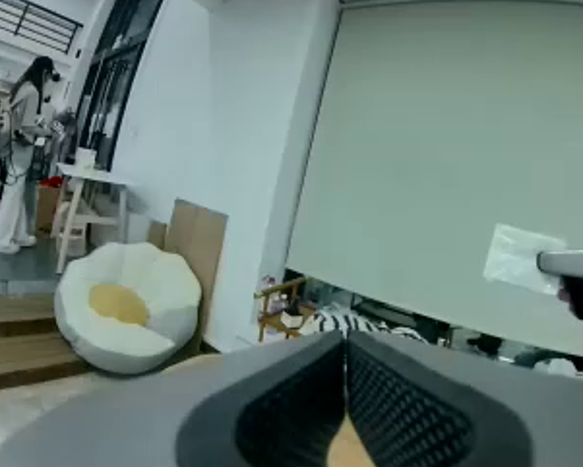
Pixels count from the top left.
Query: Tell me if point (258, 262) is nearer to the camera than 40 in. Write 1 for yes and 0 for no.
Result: 0
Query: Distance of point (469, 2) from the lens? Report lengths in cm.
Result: Looks like 118 cm.
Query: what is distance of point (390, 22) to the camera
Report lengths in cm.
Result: Approximately 147 cm.
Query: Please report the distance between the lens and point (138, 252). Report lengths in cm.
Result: That's 206 cm.
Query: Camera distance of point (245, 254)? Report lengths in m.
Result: Its depth is about 1.85 m.
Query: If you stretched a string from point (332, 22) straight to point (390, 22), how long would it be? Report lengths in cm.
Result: That's roughly 41 cm.
